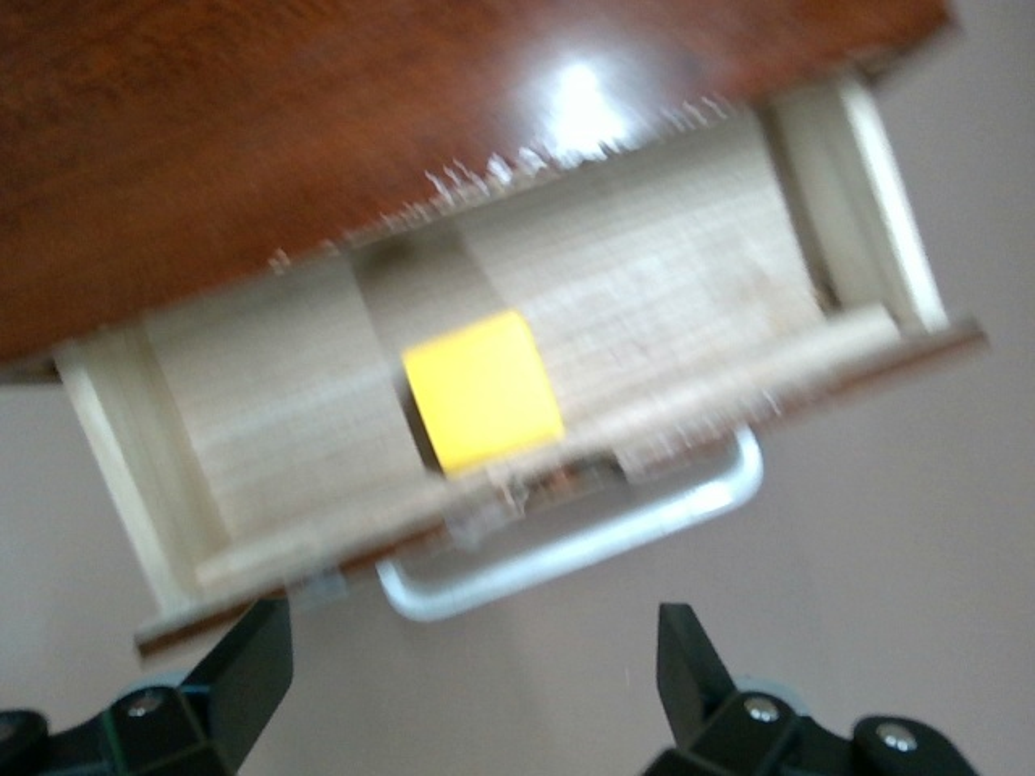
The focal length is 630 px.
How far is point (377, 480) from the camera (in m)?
0.278
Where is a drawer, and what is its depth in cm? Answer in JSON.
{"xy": [723, 275], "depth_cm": 28.1}
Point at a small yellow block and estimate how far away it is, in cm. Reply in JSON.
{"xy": [479, 383], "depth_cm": 23.2}
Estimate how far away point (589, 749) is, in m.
0.413
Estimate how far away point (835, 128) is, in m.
0.252
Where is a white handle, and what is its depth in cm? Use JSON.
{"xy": [426, 602], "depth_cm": 31.1}
